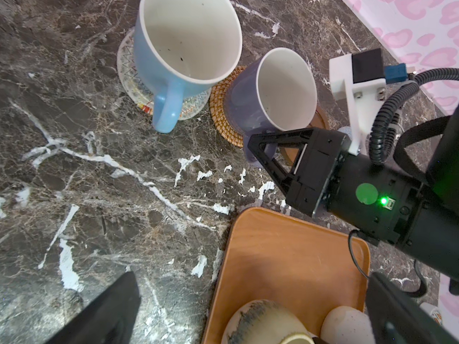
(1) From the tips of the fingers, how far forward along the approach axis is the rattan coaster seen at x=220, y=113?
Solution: 23.6 cm
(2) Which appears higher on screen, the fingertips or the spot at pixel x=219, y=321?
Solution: the fingertips
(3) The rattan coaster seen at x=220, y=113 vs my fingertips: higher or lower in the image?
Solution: higher
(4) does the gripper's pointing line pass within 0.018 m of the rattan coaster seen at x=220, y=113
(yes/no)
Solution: no
